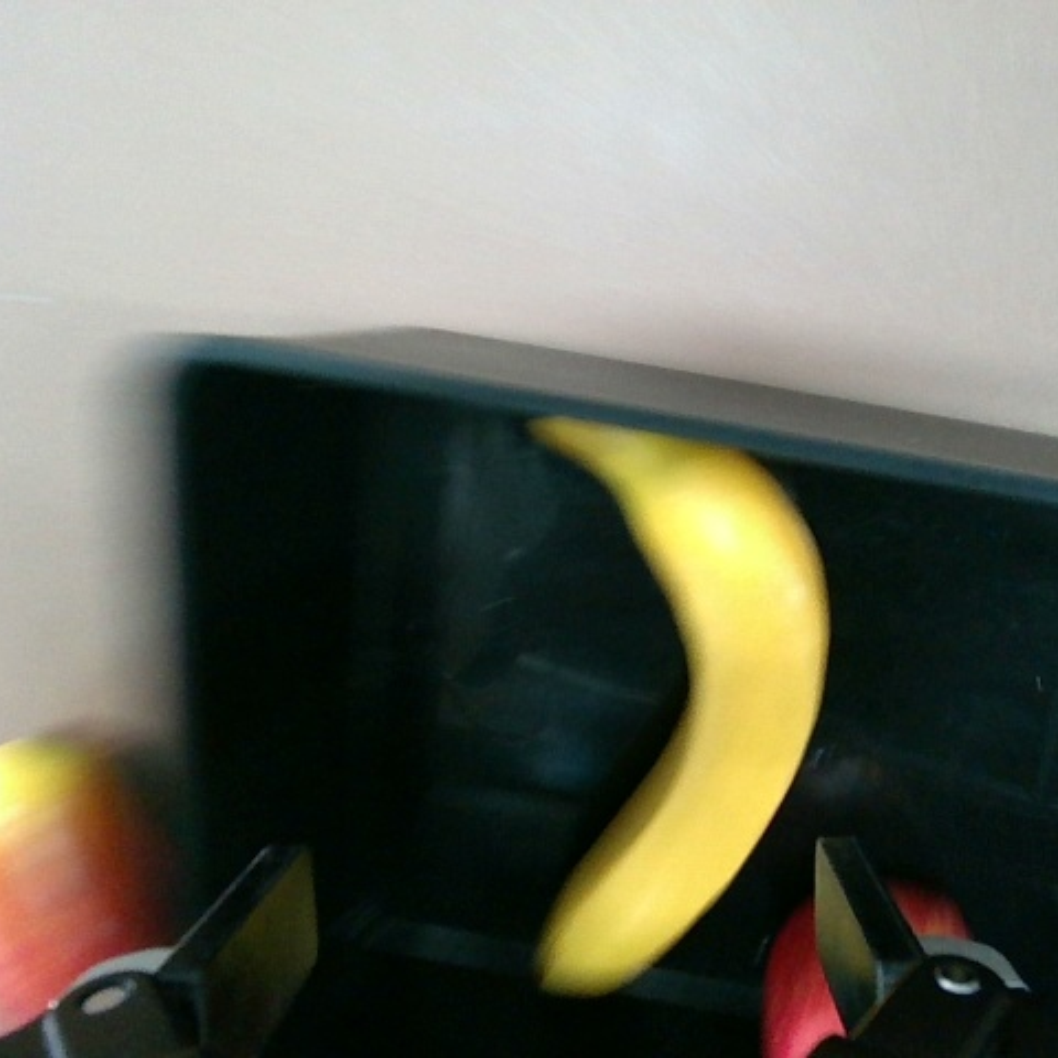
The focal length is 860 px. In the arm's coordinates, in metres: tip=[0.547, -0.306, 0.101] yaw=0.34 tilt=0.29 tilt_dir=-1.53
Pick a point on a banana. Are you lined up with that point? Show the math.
Banana: at (721, 538)
Going straight down, the gripper lands at: (620, 613)
Offset right in the image ≈ 0.029 m
Offset up in the image ≈ 0.048 m
Image right, in the arm's axes = (cos(yaw), sin(yaw)) = (cos(0.34), sin(0.34)) = (0.943, 0.333)
Image up, in the arm's axes = (-sin(yaw), cos(yaw)) = (-0.333, 0.943)
Move = offset right · image right + offset up · image up = 0.029 · (0.943, 0.333) + 0.048 · (-0.333, 0.943) = (0.011, 0.055) m
Target = tip + move = (0.547, -0.306) + (0.011, 0.055) = (0.558, -0.251) m
Length of the move = √(0.011² + 0.055²) = 0.056 m
Lined up (within 0.02 m)? 0.056 ≥ 0.02, so no
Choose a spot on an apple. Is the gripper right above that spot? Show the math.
Apple: at (36, 849)
Going straight down, the gripper lands at: (620, 613)
Offset right in the image ≈ -0.185 m
Offset up in the image ≈ -0.068 m
Image right, in the arm's axes = (cos(yaw), sin(yaw)) = (cos(0.34), sin(0.34)) = (0.943, 0.333)
Image up, in the arm's axes = (-sin(yaw), cos(yaw)) = (-0.333, 0.943)
Move = offset right · image right + offset up · image up = -0.185 · (0.943, 0.333) + (-0.068) · (-0.333, 0.943) = (-0.152, -0.126) m
Target = tip + move = (0.547, -0.306) + (-0.152, -0.126) = (0.395, -0.432) m
Length of the move = √((-0.152)² + (-0.126)²) = 0.197 m
Lined up (within 0.02 m)? 0.197 ≥ 0.02, so no
